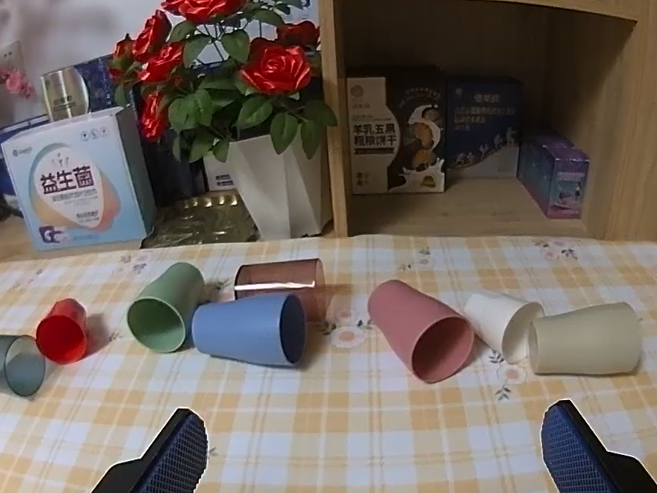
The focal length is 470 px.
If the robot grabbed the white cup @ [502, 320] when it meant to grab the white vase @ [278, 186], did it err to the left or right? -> right
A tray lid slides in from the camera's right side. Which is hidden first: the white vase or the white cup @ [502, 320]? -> the white cup
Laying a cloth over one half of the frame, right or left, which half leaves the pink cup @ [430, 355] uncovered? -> left
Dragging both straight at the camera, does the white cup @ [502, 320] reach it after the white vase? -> no
